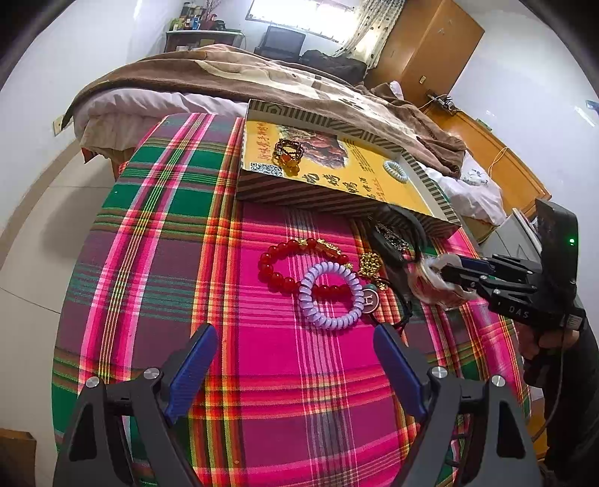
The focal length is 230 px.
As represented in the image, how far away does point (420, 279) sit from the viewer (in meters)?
0.202

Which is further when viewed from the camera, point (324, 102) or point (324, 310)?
point (324, 102)

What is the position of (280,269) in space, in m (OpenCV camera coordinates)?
(-0.013, 0.006, 0.180)

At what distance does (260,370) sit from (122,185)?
213mm

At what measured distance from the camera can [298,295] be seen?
0.171 m

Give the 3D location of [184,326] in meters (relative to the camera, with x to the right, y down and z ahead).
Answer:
(-0.071, 0.041, 0.129)

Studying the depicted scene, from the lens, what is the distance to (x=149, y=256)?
14.6 centimetres

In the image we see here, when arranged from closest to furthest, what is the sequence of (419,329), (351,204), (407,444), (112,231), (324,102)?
1. (407,444)
2. (112,231)
3. (419,329)
4. (351,204)
5. (324,102)

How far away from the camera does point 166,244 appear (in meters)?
0.157

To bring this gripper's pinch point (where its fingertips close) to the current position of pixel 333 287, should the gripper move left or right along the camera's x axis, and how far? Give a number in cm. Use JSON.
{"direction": "right", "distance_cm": 2.9}

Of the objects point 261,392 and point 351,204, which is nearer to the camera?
point 261,392

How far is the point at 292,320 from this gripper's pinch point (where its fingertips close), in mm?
28

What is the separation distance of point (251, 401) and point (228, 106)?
59.6 cm

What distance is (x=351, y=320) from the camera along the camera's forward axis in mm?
165

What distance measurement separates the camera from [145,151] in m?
0.210

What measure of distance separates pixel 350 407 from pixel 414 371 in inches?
3.46

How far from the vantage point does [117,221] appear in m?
0.150

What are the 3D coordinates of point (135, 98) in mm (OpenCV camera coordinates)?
(-396, -400, 349)

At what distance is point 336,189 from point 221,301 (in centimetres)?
14.3

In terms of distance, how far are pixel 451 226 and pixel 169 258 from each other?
35.3 centimetres

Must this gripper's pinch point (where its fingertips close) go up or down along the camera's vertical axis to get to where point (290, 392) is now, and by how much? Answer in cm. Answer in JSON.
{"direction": "down", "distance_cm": 4.7}

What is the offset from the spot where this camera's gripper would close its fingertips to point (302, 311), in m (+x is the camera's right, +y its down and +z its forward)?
(0.004, 0.001, 0.034)

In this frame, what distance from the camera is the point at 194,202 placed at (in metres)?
0.190

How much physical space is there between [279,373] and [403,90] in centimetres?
234.5

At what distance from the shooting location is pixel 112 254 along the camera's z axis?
5.28 inches

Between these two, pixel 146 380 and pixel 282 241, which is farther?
pixel 282 241

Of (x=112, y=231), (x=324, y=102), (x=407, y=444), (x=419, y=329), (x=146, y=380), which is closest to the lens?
(x=146, y=380)
